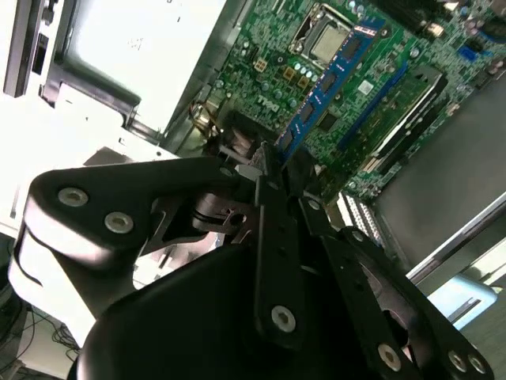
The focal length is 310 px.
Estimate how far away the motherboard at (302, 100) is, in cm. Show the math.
Physical size ≈ 27.8 cm
Endpoints: (207, 100), (463, 100)
Apparent size = 463 − 207 = 256 px
Depth = focal length × physical size / apparent size = 310 × 27.8 / 256 = 33.7 cm
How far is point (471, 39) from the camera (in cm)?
30.5
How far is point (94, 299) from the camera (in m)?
0.067
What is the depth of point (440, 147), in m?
0.336
